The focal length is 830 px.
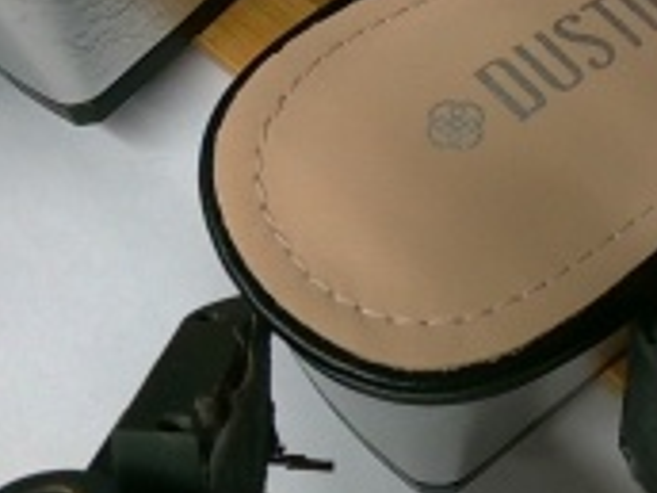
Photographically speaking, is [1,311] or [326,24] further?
[1,311]

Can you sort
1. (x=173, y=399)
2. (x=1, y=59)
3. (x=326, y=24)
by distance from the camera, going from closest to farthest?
(x=173, y=399) → (x=326, y=24) → (x=1, y=59)

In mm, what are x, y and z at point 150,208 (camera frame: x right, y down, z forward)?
(-35, -7, 169)

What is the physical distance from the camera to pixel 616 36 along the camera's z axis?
0.095 metres

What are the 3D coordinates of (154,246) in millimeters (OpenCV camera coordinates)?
(-34, 0, 166)

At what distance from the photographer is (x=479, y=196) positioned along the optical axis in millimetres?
86

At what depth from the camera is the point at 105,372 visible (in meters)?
0.160

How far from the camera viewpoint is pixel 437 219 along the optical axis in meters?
0.085

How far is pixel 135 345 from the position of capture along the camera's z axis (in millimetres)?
160

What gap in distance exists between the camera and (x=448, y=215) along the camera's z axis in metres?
0.086

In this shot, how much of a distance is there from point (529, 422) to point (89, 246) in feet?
0.310

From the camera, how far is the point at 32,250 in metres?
0.172

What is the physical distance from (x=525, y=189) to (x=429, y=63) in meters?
0.019

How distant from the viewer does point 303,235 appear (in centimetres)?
8.6

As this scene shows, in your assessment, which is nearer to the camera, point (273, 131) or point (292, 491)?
point (273, 131)

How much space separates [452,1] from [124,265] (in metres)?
0.093

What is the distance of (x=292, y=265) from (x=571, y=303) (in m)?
0.028

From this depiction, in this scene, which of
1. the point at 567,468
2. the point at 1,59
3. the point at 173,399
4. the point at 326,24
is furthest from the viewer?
the point at 1,59

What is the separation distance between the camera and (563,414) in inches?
5.48

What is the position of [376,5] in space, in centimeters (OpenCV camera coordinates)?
(0.6, -2.8, 9.9)

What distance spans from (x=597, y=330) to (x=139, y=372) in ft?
0.331

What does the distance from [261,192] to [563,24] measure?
0.132 ft

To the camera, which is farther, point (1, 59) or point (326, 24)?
point (1, 59)
